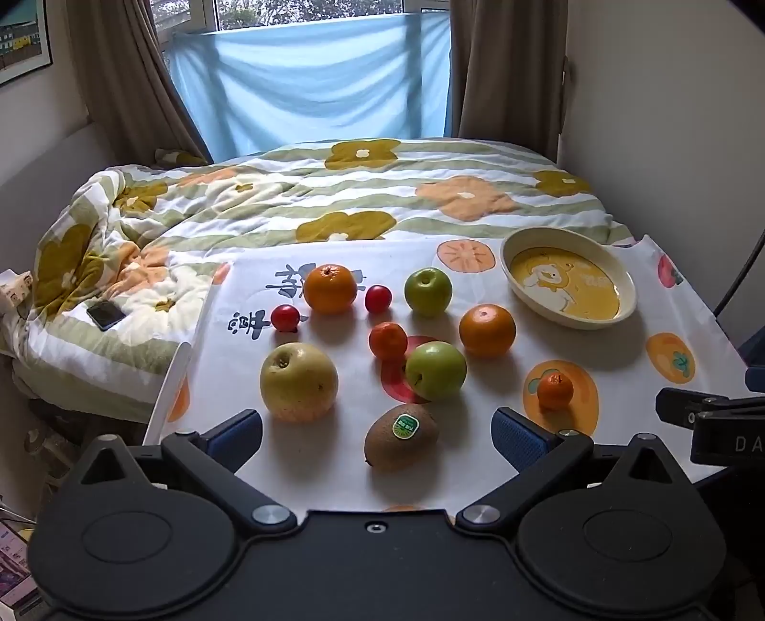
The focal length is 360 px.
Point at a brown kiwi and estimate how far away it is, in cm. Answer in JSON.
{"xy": [388, 454], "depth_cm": 26.9}
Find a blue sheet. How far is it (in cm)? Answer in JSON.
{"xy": [267, 87], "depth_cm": 131.2}
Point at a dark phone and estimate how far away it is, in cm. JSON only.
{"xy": [104, 313], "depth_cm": 71.8}
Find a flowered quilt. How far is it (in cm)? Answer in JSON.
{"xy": [142, 238], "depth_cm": 92.1}
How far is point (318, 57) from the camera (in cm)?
123.9
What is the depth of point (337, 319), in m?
0.408
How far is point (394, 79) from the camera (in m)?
1.346
